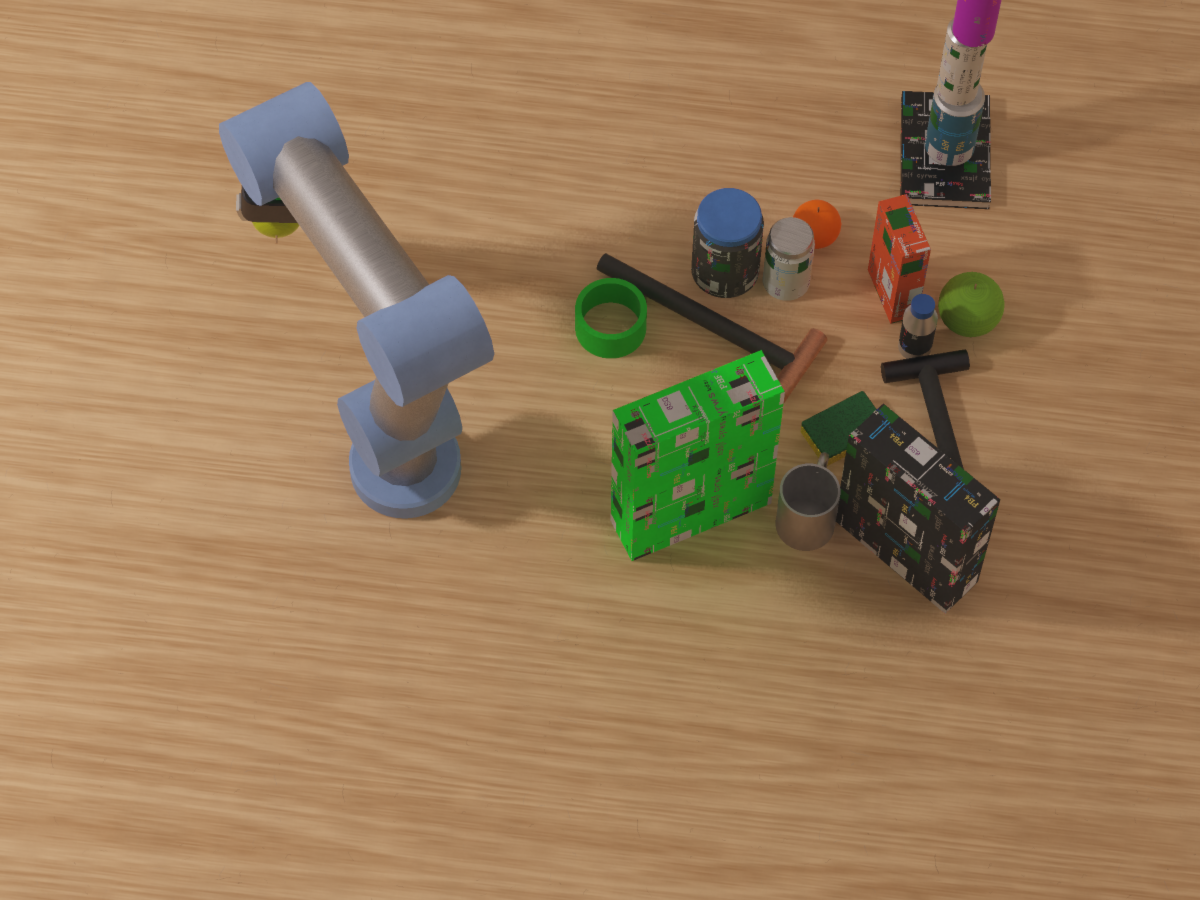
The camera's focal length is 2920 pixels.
Q: Kindly provide the distance between the book at (935, 176) and the can at (959, 70).
A: ~0.20 meters
Q: Estimate depth: the book at (935, 176).
A: ~3.87 meters
Q: I want to know how far the can at (959, 70) is from the camera.
A: ~3.70 meters
Q: Depth estimate for the jar at (788, 259), please.
A: ~3.71 meters
Q: How far does the camera sit from the surface at (682, 456)?
A: ~3.43 meters
Q: From this vantage point, how far off is the surface at (821, 476)?
A: ~3.59 meters
